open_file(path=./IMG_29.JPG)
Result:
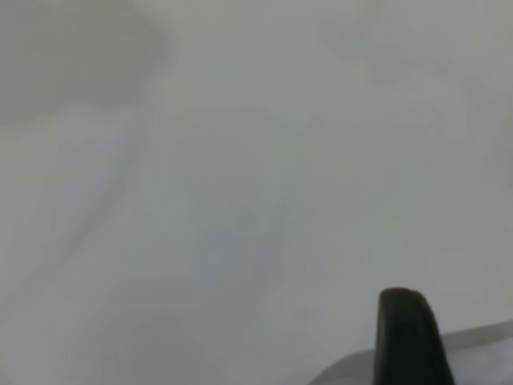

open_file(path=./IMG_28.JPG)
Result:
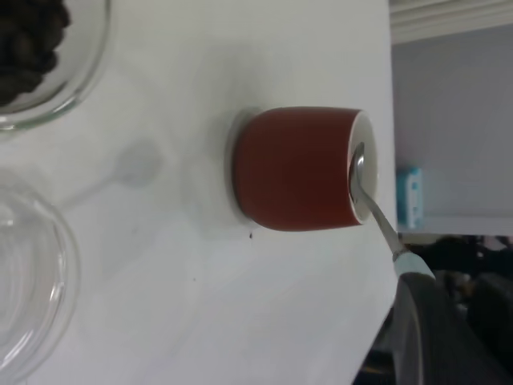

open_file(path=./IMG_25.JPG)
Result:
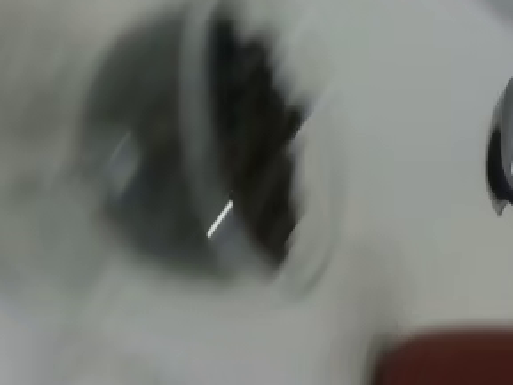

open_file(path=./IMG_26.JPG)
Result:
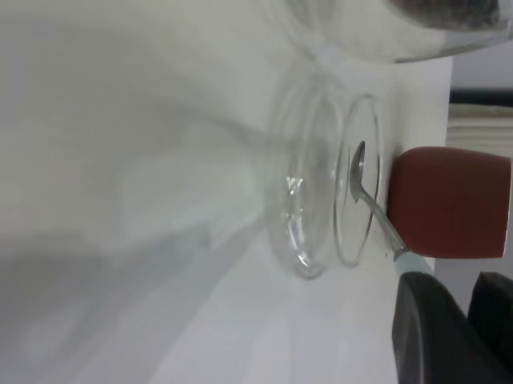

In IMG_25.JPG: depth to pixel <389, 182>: 570 millimetres
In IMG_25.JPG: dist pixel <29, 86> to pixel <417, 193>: 329 millimetres
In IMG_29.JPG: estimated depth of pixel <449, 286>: 463 millimetres
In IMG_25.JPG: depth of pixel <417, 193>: 607 millimetres
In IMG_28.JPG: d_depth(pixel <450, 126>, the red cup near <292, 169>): 1178 millimetres
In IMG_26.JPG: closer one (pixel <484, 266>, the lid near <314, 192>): the lid near <314, 192>
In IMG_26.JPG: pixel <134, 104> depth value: 110 millimetres
